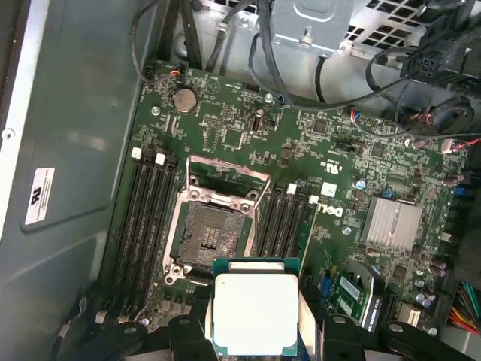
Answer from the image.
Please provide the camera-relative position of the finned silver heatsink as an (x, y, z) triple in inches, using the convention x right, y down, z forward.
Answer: 5.4, 1.3, 10.6
